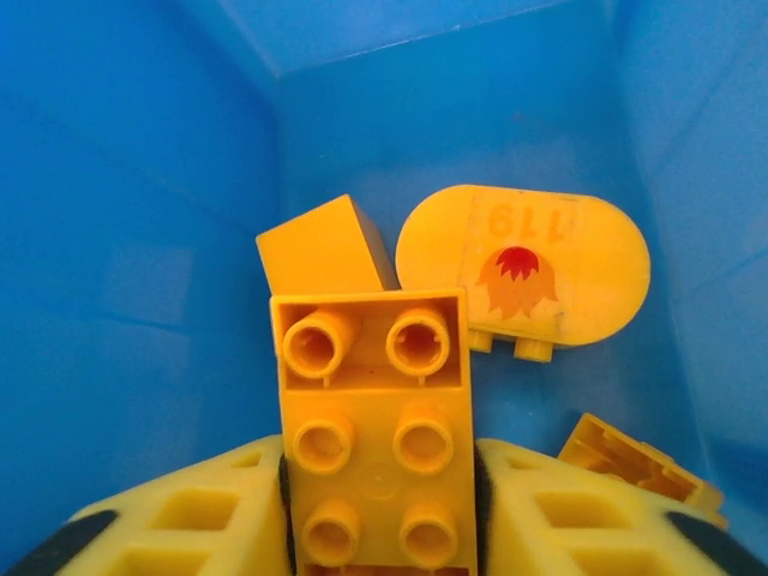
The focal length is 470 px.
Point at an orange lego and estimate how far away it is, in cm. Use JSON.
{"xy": [375, 365], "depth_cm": 7.9}
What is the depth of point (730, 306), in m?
0.106
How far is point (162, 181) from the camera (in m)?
0.118
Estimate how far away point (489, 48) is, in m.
0.172
